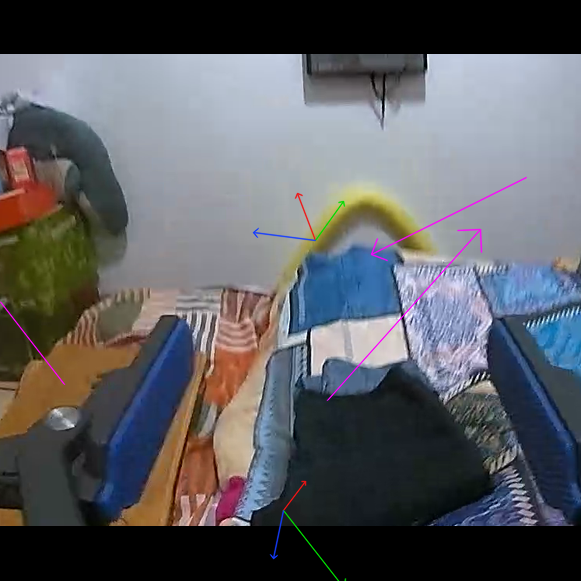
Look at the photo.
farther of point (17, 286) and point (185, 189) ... point (185, 189)
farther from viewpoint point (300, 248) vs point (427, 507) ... point (300, 248)
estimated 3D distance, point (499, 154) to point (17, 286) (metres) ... 1.71
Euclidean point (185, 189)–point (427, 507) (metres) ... 1.44
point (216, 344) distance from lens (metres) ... 1.04
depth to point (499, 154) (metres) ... 1.56
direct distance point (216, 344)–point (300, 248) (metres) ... 0.77
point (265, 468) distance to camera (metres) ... 0.58
